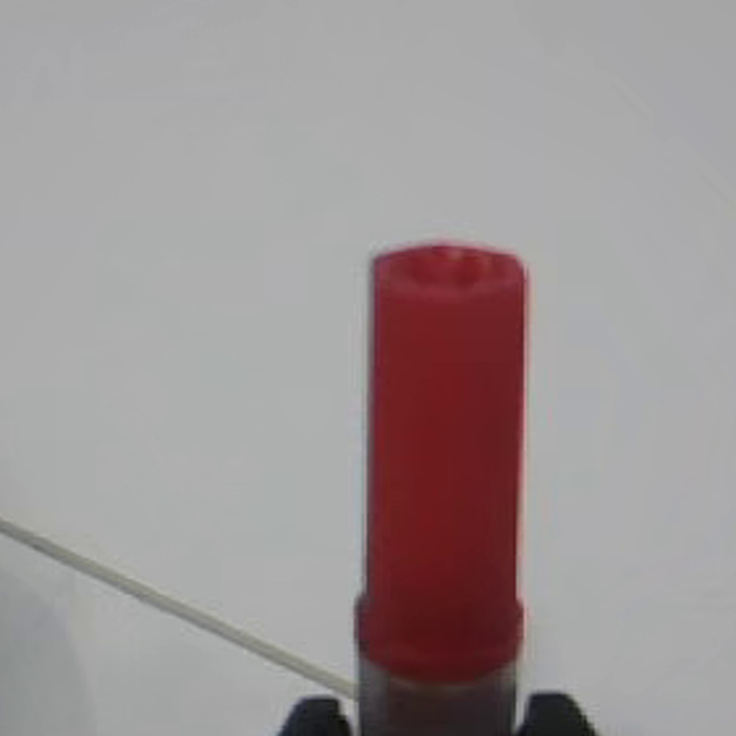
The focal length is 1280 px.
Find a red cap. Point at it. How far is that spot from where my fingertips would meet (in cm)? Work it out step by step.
Where the fingertips would meet: at (425, 735), depth ≈ 12.1 cm
Red cap: at (441, 619), depth ≈ 10.4 cm
Forward = object depth - fingertip depth = 10.4 - 12.1 = -1.7 cm
Right of the fingertips ≈ 0.1 cm
Down from the fingertips ≈ -1.3 cm
Straight-line distance = √(forward² + right² + down²) = √((-1.7)² + 0.1² + (-1.3)²) = 2.1 cm
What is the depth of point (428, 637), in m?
0.10
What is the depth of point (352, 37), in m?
0.62
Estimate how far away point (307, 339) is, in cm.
46.1
